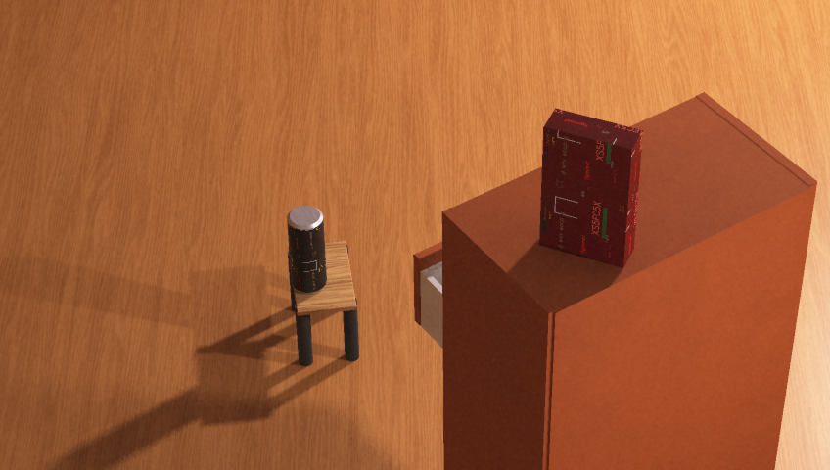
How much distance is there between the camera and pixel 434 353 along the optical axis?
322.2 cm

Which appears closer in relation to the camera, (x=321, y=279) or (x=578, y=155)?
(x=578, y=155)

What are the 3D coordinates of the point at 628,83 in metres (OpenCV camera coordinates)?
(0.374, -0.265, 3.711)

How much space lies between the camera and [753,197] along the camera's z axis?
2.464 metres

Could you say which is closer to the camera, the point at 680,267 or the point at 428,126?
the point at 680,267

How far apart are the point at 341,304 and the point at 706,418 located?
69.8 centimetres

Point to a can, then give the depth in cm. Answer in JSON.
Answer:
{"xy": [306, 249], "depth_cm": 308.9}

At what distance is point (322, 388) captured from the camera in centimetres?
317.1

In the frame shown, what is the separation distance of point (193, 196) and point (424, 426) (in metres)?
0.645

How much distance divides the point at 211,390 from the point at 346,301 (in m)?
0.245

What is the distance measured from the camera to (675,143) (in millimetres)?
2539

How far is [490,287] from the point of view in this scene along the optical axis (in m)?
2.421

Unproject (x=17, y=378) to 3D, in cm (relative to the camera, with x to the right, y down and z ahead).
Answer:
(-59.9, 21.6, 319.5)

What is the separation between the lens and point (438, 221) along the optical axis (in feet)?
11.308

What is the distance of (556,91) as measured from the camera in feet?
12.130

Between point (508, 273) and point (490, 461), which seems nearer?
point (508, 273)

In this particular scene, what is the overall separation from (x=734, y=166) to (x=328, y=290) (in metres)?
0.842

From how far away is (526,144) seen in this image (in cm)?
359.1
